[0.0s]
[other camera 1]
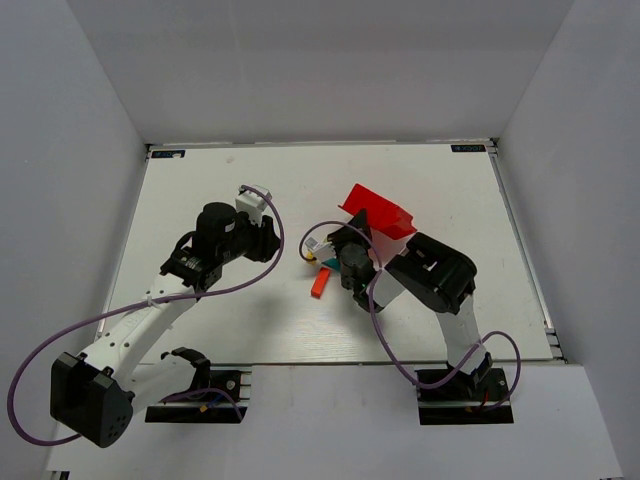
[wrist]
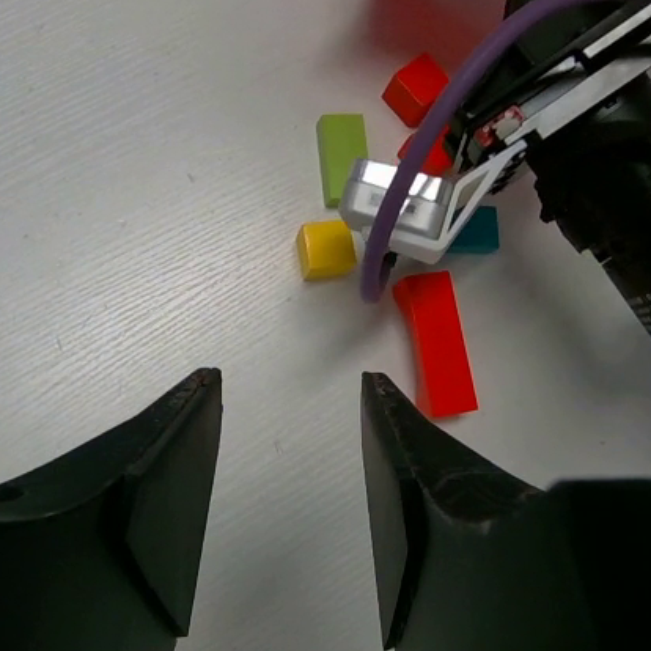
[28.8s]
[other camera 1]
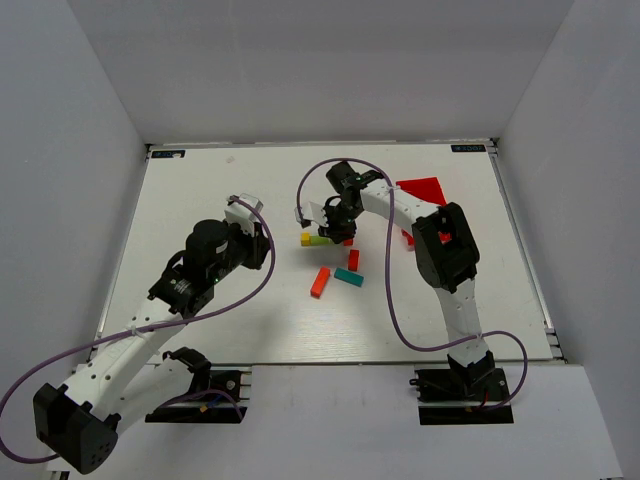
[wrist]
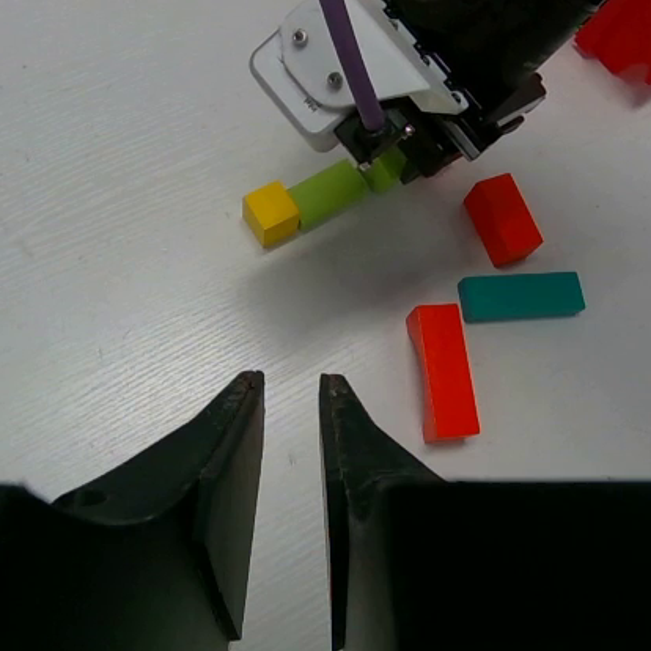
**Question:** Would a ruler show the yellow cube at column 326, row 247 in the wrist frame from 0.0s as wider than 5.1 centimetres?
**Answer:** Nope

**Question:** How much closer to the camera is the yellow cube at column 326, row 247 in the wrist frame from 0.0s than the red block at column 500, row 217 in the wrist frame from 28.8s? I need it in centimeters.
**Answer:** 6.0 centimetres

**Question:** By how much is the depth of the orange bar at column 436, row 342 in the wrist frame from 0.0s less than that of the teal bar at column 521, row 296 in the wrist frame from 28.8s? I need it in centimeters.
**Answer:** 5.7 centimetres

